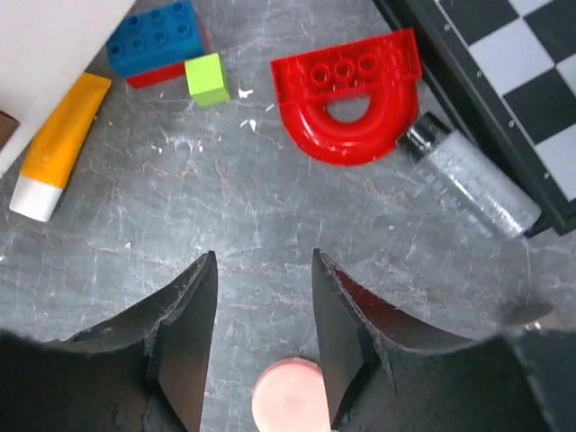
Copying the photo's arrangement of the white cap @ (x=36, y=198) and the green cube @ (x=208, y=79) onto a shelf, which side would the green cube @ (x=208, y=79) occupy, right or left?

right

After the wrist spins the camera 360 degrees about its viewing axis, where does the blue brick @ (x=158, y=36) appear, right or left?

left

Suppose a drawer is sized exactly for the red arch brick @ (x=347, y=94). Could the green cube @ (x=208, y=79) go in it?

yes

If your backpack had only a little room left, which would be easier to squeeze in: the red arch brick @ (x=347, y=94) or the green cube @ (x=208, y=79)?

the green cube

After a top-bottom mirror of this image, would the white cap @ (x=36, y=198) sit in the right or left half?

left

Nudge the blue brick @ (x=158, y=36) a little rightward in the picture: are the red arch brick @ (x=347, y=94) and the blue brick @ (x=158, y=36) then further apart or closer together?

closer together

